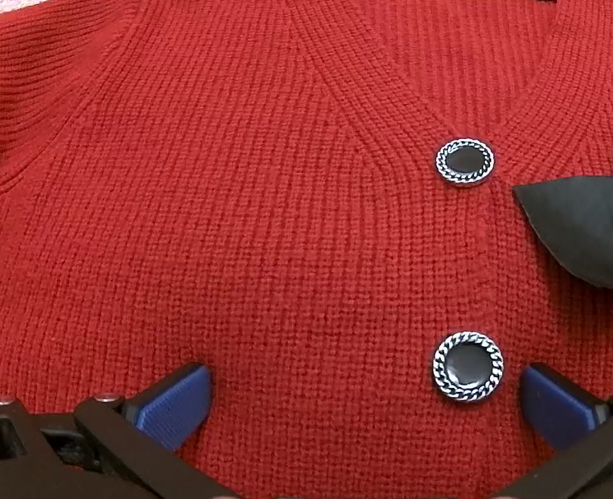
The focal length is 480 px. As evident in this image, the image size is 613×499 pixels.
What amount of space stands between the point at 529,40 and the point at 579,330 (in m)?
0.15

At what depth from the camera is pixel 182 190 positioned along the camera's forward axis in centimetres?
17.2

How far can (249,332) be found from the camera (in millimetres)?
145

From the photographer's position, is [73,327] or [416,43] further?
[416,43]

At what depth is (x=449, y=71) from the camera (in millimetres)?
193

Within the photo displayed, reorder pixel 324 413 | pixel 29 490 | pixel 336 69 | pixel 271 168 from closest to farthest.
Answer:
pixel 29 490 → pixel 324 413 → pixel 271 168 → pixel 336 69

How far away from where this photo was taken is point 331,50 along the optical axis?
201 millimetres

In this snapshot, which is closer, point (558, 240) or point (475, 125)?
point (558, 240)

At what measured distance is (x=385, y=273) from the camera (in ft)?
0.49

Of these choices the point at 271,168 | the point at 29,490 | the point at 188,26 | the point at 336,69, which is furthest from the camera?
the point at 188,26

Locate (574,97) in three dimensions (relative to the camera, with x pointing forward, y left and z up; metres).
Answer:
(0.178, -0.116, 0.068)

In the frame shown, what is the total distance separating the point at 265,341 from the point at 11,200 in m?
0.13

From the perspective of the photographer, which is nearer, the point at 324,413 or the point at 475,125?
the point at 324,413

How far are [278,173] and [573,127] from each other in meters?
0.12

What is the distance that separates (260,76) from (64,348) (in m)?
0.13

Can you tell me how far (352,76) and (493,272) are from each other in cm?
10.2

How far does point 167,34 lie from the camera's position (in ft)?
0.72

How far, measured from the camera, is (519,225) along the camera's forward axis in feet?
0.49

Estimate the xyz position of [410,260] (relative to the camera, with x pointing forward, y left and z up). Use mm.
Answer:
(149, -33, -3)

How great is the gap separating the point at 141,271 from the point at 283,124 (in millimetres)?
77

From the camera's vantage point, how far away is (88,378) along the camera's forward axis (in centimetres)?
14.4

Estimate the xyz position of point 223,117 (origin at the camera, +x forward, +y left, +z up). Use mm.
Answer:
(188, 35, 54)

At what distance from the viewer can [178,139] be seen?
18.4 centimetres
